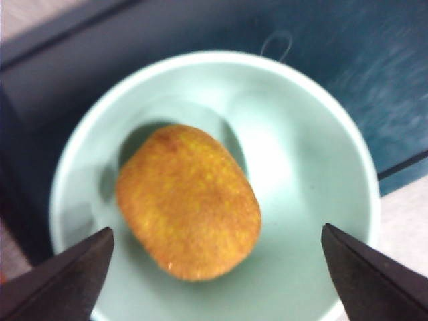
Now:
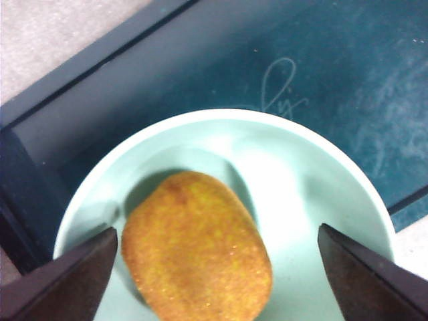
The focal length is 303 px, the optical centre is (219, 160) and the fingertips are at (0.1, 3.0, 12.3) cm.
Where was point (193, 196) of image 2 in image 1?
[183, 144]
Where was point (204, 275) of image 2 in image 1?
[199, 215]
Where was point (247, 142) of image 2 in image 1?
[241, 95]
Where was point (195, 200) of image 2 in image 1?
[185, 148]
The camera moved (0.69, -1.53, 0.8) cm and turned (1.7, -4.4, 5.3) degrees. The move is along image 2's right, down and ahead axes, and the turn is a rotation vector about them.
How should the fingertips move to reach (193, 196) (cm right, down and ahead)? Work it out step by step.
Same point in image 1: (183, 144)
Lens distortion: small
Corrected for the turn = (183, 144) rotated by (-1.7, 4.4, -5.3) degrees = (206, 155)
Parallax in y = 155 - 196 = -41 px
Pixels from centre = 155 - 160 = -5 px
Depth = (focal length * move down - pixels from centre * move ahead) / parallax = (303 * (-1.53) - (-5) * 0.8) / (-41) = (-463.59 - (-4)) / (-41) = -459.59 / (-41) = 11.2 cm
Right of the camera = (x - centre x) * depth / focal length = (193 - 219) * 11.2 / 303 = -1.0 cm
Down from the camera = (y - centre y) * depth / focal length = (196 - 160) * 11.2 / 303 = 1.3 cm
From the fingertips = (right, down, depth) - fingertips = (-1.0, 1.3, 11.2) - (0.1, 3.0, 12.3) = (-1.1, -1.7, -1.1) cm
Would the fingertips close on that exact spot? no
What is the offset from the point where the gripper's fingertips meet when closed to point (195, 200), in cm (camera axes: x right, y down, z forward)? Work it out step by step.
Same point in image 1: (185, 148)
Lens distortion: small
Corrected for the turn = (185, 148) rotated by (-1.7, 4.4, -5.3) degrees = (208, 159)
Parallax in y = 159 - 200 = -41 px
Pixels from centre = 159 - 160 = -1 px
Depth = (focal length * move down - pixels from centre * move ahead) / parallax = (303 * (-1.53) - (-1) * 0.8) / (-41) = (-463.59 - (-0.8)) / (-41) = -462.79 / (-41) = 11.3 cm
Right of the camera = (x - centre x) * depth / focal length = (195 - 219) * 11.3 / 303 = -0.9 cm
Down from the camera = (y - centre y) * depth / focal length = (200 - 160) * 11.3 / 303 = 1.5 cm
From the fingertips = (right, down, depth) - fingertips = (-0.9, 1.5, 11.3) - (0.1, 3.0, 12.3) = (-1.0, -1.5, -1.0) cm
Would the fingertips close on that exact spot? maybe
